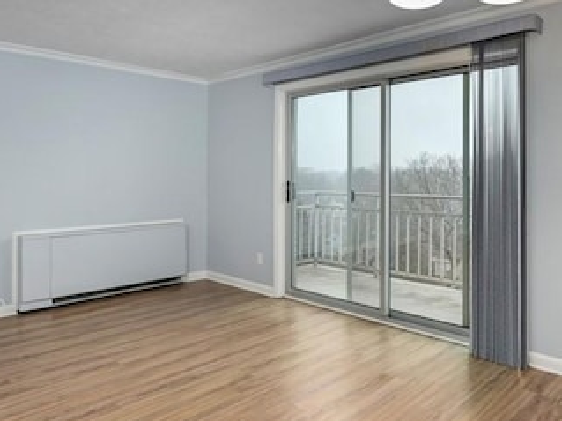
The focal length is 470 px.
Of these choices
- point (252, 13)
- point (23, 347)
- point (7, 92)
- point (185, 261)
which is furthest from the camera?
point (185, 261)

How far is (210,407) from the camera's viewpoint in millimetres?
2692

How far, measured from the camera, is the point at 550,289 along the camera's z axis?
2.68m

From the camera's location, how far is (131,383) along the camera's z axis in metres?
3.09

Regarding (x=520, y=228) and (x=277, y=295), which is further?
(x=277, y=295)

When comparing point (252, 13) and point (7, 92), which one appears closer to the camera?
point (252, 13)

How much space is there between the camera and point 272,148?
485 centimetres

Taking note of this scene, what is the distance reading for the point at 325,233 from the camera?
4687 mm

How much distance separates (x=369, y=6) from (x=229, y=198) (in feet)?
9.89

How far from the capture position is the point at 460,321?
11.2ft

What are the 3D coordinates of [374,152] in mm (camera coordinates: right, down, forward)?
(831, -509, 3937)

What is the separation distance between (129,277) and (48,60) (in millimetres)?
2188

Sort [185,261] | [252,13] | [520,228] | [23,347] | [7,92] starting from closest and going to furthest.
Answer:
[520,228]
[252,13]
[23,347]
[7,92]
[185,261]

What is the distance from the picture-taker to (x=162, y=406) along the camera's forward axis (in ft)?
9.07

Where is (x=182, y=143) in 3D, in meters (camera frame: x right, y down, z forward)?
(-1.05, -0.79, 5.63)

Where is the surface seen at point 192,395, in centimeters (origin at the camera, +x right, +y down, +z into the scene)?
(-44, 102, 285)

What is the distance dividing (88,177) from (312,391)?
11.1 feet

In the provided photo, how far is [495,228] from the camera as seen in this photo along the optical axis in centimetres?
284

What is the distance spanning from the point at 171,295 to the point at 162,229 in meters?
0.70

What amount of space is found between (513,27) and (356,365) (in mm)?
2382

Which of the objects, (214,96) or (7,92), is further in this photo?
(214,96)

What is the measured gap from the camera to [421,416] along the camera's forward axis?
7.79 ft

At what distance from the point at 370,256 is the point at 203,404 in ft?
6.26
